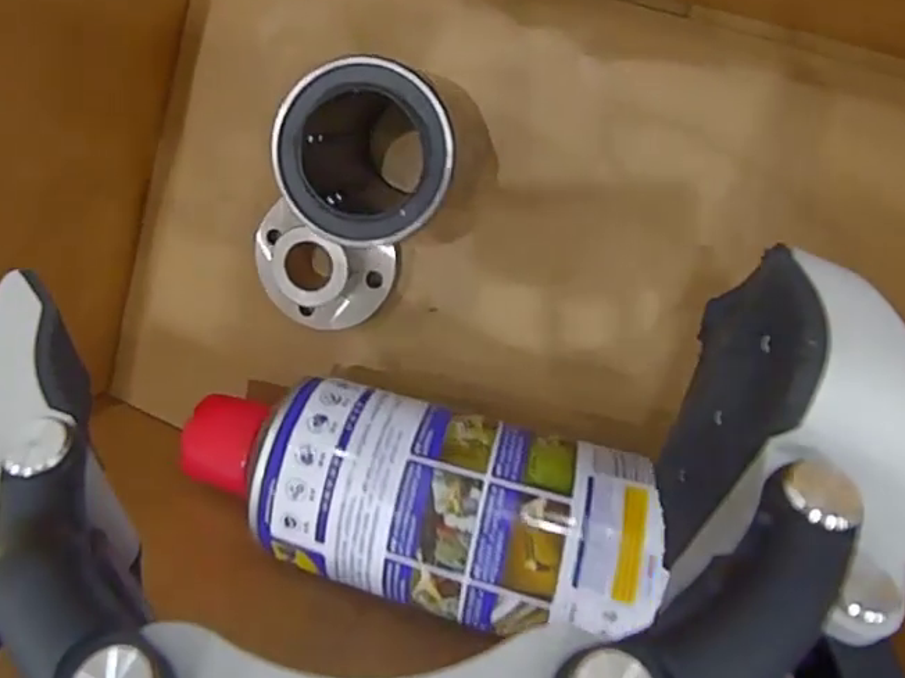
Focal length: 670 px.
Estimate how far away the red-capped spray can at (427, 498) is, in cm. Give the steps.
Actual size ~ 6.0 cm
Edges: (401, 604), (450, 410)
Size in pixels = sqrt((450 - 401)**2 + (604 - 410)**2) = 200 px
Depth = focal length * actual size / size in pixels = 670 * 6.0 / 200 = 20.1 cm
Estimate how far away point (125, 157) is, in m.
0.253
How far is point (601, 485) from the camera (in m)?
0.192
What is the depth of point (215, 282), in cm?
27.4
